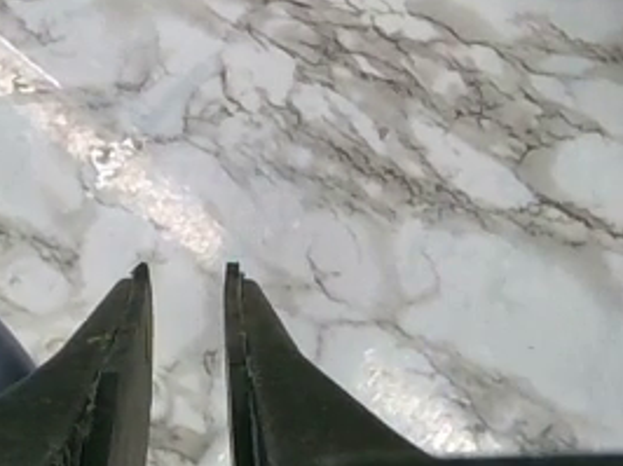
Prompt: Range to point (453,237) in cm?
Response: 49.1 cm

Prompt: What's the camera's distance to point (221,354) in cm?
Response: 46.7 cm

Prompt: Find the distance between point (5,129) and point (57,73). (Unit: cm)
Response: 4.1 cm

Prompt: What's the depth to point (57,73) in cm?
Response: 48.4 cm

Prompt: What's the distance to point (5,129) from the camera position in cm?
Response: 47.6 cm

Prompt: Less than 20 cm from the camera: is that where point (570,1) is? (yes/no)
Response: No

